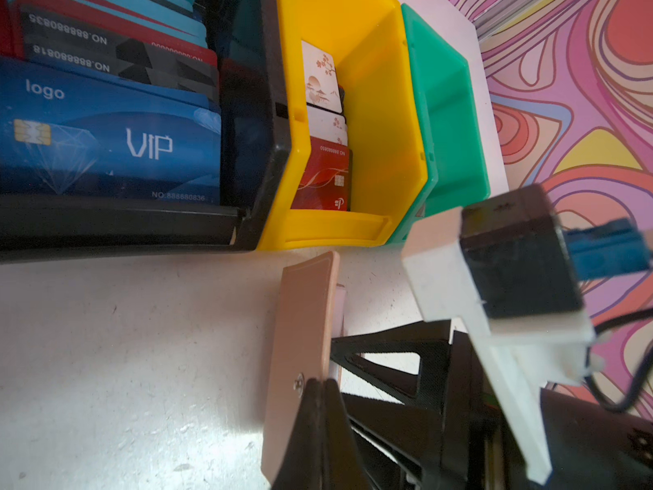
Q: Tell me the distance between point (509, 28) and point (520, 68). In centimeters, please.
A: 9.0 centimeters.
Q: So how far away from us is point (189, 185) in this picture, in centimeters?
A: 15.6 centimeters.
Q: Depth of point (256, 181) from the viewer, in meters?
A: 0.139 meters.
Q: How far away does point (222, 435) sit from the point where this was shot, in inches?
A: 6.5 inches.
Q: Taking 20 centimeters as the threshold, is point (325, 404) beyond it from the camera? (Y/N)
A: N.
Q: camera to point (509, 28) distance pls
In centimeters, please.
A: 60.5 centimeters.
